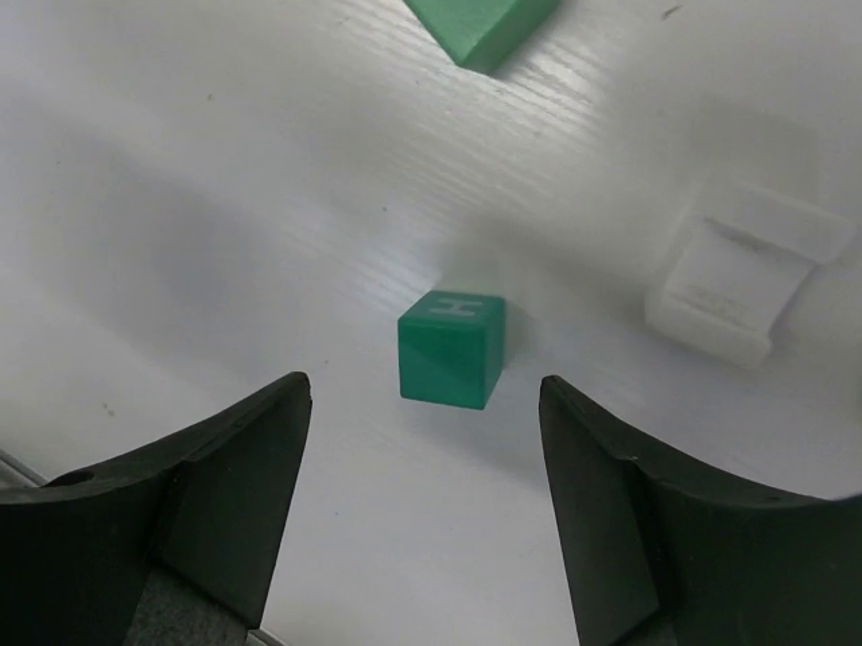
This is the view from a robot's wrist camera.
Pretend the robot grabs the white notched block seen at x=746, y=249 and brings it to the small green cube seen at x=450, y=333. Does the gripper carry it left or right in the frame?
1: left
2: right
1: left

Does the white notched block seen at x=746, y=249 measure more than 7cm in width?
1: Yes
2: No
2: No

